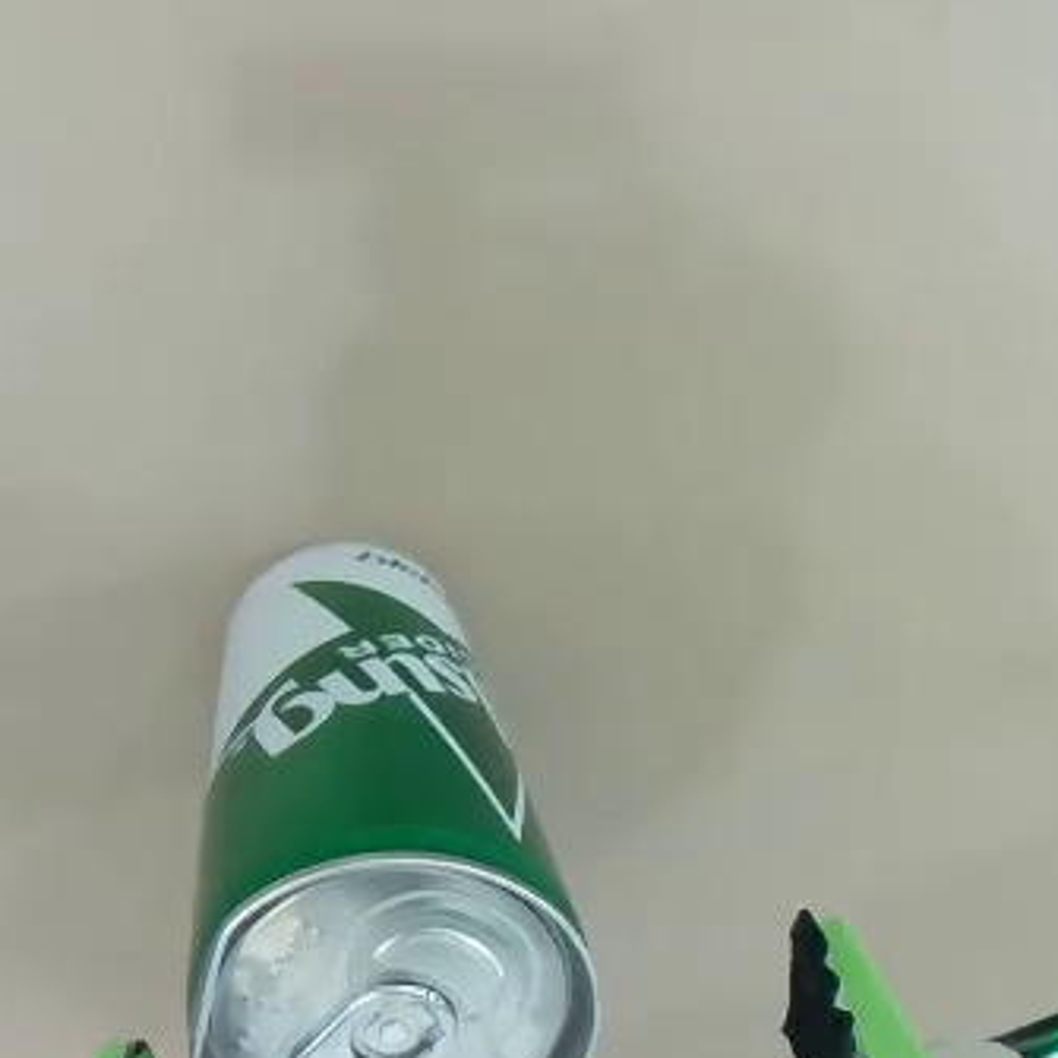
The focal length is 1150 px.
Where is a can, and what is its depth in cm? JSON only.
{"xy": [390, 961], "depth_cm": 12.8}
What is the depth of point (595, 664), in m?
0.262
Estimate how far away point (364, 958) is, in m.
0.127
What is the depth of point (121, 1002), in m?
0.286
